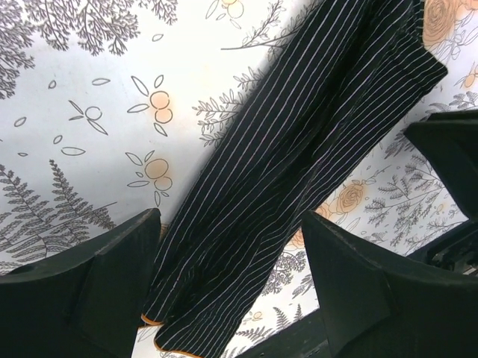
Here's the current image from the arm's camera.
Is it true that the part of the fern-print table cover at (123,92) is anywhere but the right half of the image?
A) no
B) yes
B) yes
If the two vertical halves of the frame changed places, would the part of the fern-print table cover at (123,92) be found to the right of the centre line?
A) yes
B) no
A) yes
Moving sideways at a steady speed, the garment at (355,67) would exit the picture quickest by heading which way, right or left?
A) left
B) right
B) right
